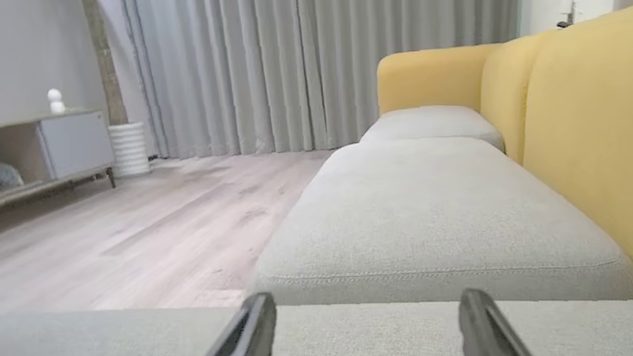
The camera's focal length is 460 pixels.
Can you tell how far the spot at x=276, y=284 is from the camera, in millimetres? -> 641 millimetres.
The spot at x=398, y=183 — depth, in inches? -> 36.5 inches.
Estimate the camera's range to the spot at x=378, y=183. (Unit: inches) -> 37.2 inches.
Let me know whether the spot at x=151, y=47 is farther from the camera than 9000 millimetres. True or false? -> False.
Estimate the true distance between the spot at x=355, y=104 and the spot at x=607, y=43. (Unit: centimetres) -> 291.5 centimetres.
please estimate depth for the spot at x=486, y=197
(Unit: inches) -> 30.9 inches.
